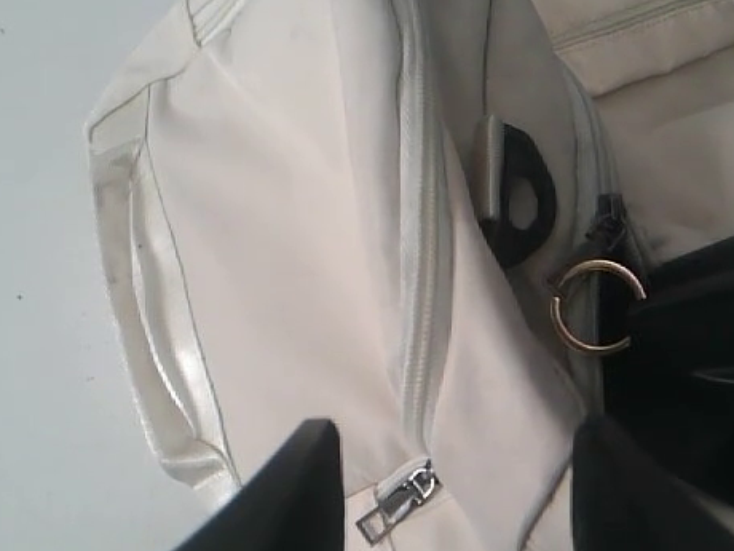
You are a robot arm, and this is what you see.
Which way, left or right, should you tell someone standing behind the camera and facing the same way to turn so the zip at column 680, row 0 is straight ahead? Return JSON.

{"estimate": "right"}

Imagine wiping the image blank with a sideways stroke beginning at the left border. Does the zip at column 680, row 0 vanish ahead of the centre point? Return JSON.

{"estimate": "no"}

